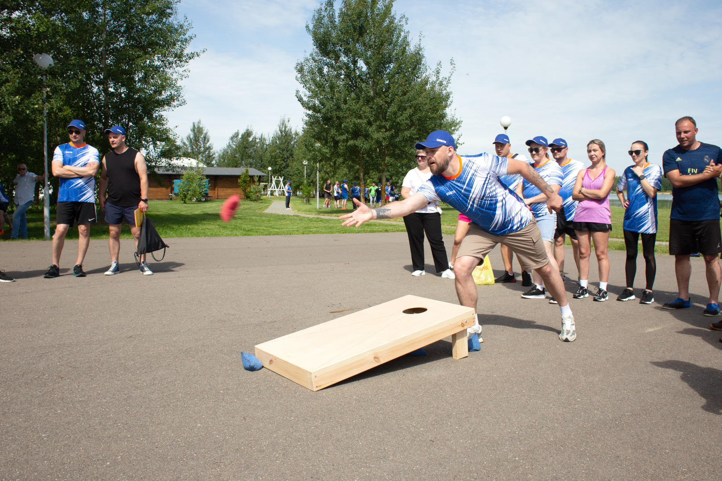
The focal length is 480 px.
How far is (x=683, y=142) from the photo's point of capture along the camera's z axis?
19.6ft

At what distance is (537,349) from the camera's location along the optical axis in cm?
457

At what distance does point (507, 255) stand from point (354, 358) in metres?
5.32

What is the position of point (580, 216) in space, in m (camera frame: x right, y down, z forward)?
(3.22, -0.35, 7.04)

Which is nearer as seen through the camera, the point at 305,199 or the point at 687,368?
the point at 687,368

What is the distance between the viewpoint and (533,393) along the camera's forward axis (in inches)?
139

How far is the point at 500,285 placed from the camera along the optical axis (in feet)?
26.1

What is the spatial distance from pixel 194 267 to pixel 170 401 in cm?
618

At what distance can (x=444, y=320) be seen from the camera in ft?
13.4

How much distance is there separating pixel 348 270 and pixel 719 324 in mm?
5664

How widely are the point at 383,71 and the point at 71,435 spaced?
3244cm

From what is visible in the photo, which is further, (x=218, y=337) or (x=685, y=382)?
(x=218, y=337)

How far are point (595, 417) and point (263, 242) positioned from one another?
11583mm

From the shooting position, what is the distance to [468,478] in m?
2.47

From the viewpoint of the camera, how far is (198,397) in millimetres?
3416

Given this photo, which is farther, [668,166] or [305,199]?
[305,199]

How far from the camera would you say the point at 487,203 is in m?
4.48

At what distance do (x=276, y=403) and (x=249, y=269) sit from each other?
19.7 feet

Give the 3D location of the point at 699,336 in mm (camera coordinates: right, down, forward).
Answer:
(3590, 1020, 5094)

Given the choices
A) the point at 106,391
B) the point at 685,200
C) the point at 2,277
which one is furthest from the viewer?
the point at 2,277

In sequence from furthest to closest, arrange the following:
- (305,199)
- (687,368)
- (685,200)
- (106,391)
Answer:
(305,199)
(685,200)
(687,368)
(106,391)

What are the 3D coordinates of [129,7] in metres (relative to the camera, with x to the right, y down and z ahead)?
(-9.88, -9.92, 20.44)

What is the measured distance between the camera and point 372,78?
32.3 m
